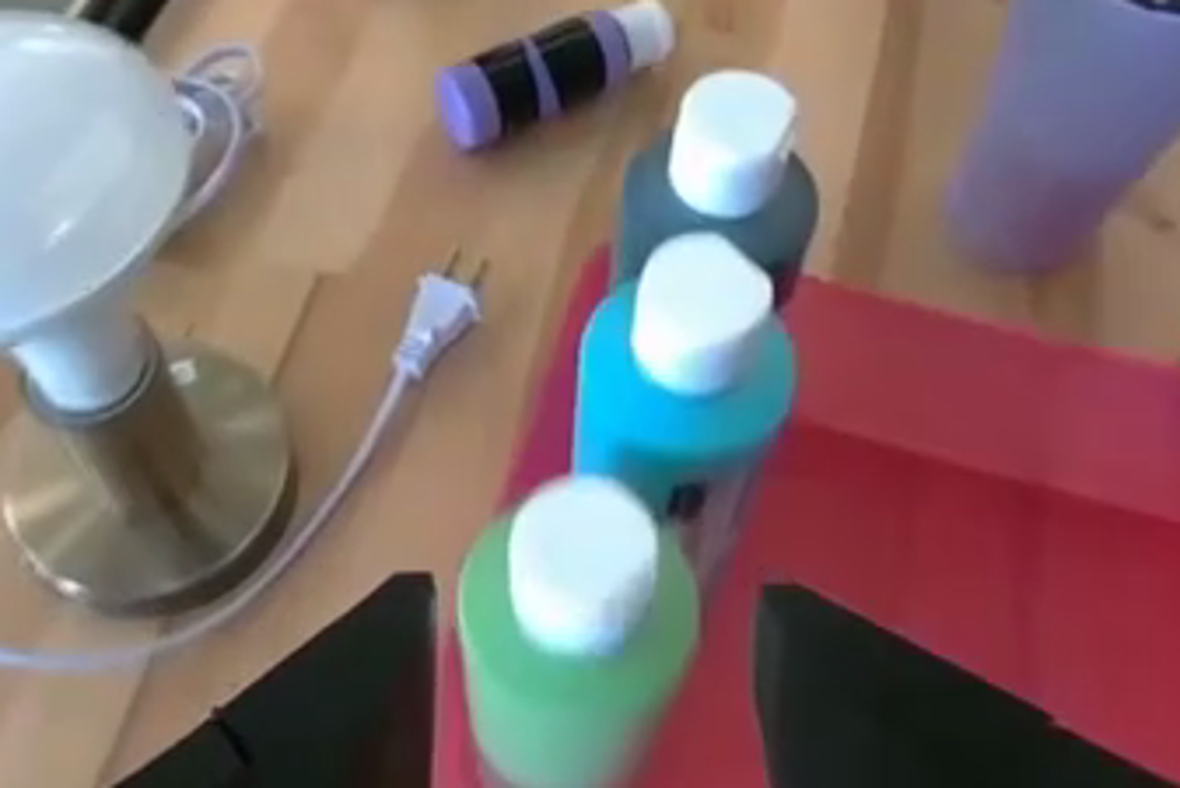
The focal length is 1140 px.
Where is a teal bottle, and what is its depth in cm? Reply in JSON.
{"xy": [688, 386], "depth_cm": 23.4}
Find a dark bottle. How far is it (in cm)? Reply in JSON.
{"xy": [733, 183], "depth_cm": 25.9}
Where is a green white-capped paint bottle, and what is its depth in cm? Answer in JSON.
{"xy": [575, 646], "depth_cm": 21.3}
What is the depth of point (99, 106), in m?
0.263
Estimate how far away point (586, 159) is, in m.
0.467
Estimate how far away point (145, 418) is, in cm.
33.5
